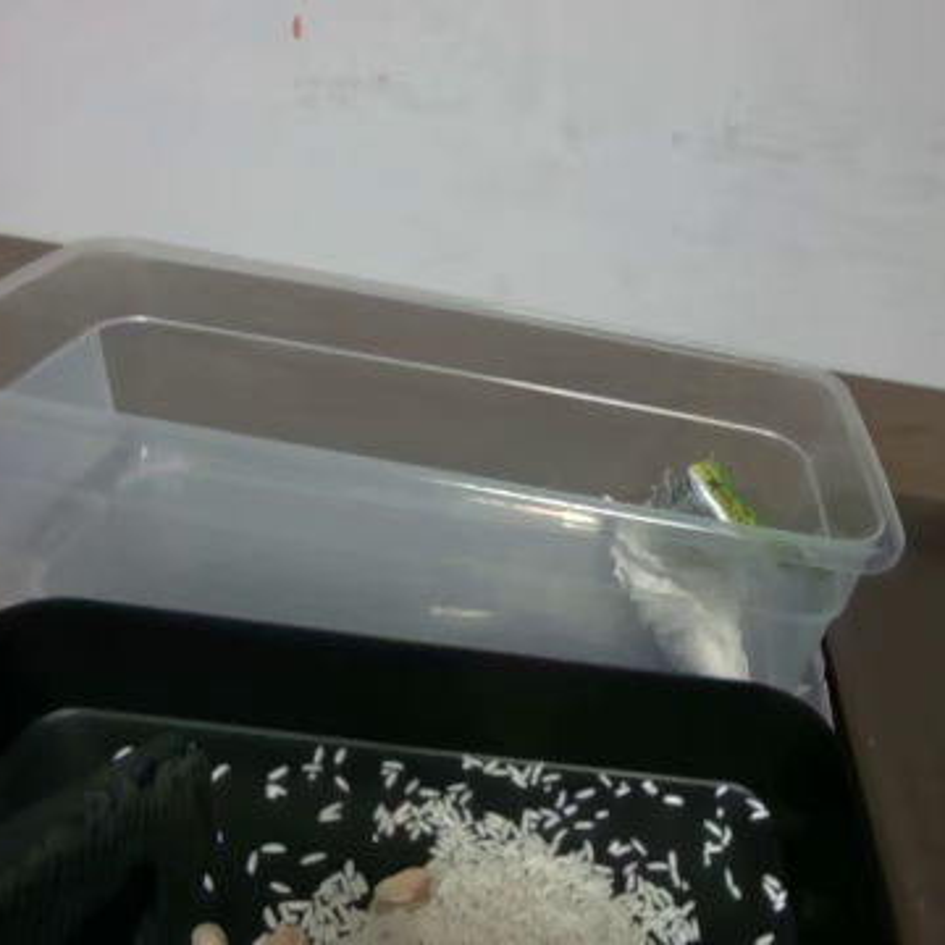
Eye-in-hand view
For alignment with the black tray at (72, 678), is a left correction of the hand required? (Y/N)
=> Y
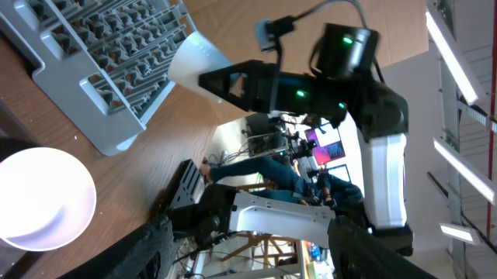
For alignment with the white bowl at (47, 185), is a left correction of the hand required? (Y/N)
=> Y
